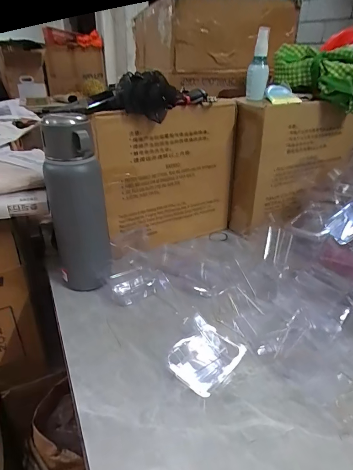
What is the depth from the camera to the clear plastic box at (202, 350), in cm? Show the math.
Edge pixels: (227, 336), (190, 389)
Real span across the view ≈ 8.3 cm
Apparent span = √((227 − 190)² + (389 − 336)²) = 65 px
Focal length ≈ 330 px
Depth = focal length × real span ÷ apparent span = 330 × 8.3 ÷ 65 = 42.1 cm
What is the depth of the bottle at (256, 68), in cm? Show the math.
Edge pixels: (264, 26), (253, 101)
Real span across the view ≈ 14.3 cm
Apparent span = √((264 − 253)² + (101 − 26)²) = 76 px
Depth = focal length × real span ÷ apparent span = 330 × 14.3 ÷ 76 = 62.1 cm
